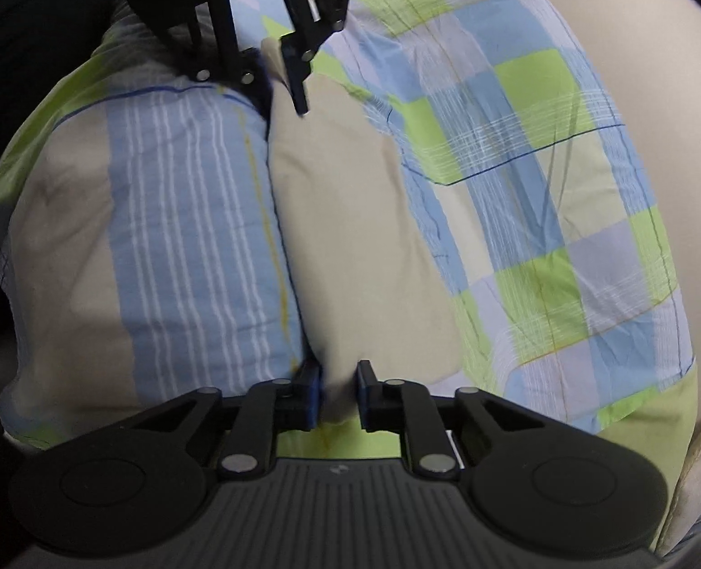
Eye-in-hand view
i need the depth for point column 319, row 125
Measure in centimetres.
21.9 cm
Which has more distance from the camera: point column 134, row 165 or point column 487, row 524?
point column 134, row 165
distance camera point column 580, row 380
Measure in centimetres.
50.9 cm
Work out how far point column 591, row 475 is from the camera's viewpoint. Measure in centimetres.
4.3 cm
